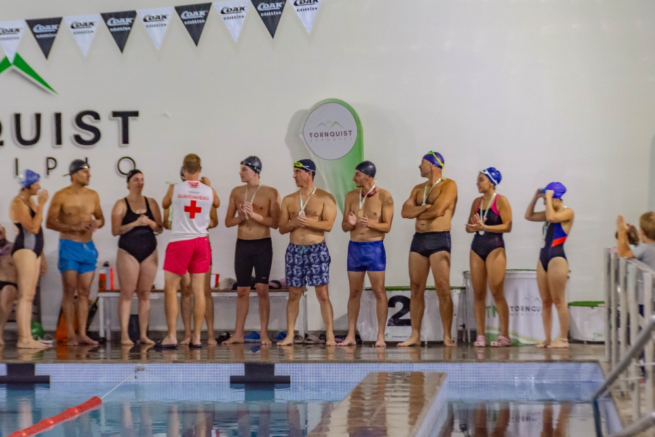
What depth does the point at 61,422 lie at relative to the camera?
9.81 m

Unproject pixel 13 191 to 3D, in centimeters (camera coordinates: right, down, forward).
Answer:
(-416, -36, 1900)

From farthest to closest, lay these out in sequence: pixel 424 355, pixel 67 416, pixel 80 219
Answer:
pixel 80 219 → pixel 424 355 → pixel 67 416

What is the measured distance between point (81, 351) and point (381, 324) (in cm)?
314

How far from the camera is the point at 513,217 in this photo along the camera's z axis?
1725 centimetres

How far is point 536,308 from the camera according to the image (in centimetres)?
1508

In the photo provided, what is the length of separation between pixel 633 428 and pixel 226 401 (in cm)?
565

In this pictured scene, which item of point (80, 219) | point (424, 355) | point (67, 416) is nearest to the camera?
point (67, 416)

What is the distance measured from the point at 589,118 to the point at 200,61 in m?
5.02

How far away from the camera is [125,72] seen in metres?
18.7

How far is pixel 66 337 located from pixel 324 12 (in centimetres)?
510

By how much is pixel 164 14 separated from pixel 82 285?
163 inches

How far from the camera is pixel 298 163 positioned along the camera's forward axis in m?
15.1

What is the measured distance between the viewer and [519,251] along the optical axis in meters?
17.2

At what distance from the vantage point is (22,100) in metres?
19.0

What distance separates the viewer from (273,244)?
18000 mm

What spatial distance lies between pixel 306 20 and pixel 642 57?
163 inches

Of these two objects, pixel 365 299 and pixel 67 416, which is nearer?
pixel 67 416

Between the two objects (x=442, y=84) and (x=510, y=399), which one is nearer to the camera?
(x=510, y=399)

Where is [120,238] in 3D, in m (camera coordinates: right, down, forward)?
(-2.24, 0.21, 15.55)

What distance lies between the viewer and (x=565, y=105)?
55.7ft

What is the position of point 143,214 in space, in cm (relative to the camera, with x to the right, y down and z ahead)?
(-200, -4, 1562)
